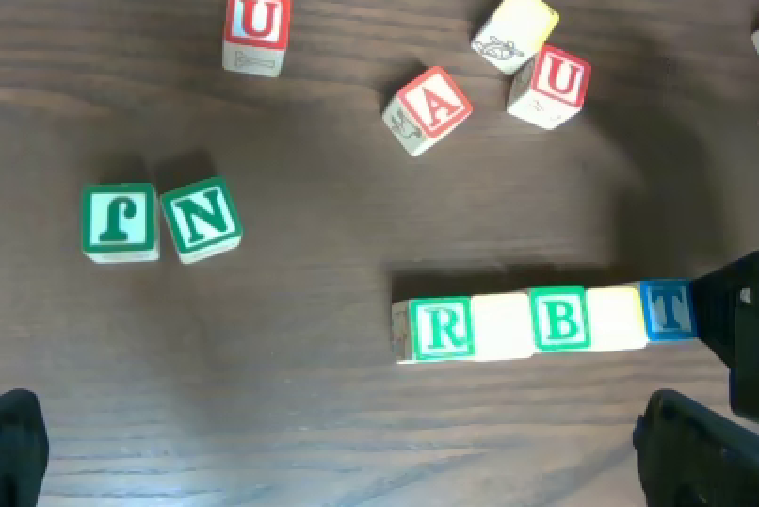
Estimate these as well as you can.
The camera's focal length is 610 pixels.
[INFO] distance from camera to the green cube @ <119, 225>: 26.1 cm.
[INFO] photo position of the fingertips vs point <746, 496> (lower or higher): Higher.
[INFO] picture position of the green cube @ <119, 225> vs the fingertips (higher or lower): Higher.
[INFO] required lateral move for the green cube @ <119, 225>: Left.
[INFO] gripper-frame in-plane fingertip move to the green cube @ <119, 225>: Left 9.2 cm; down 4.9 cm.
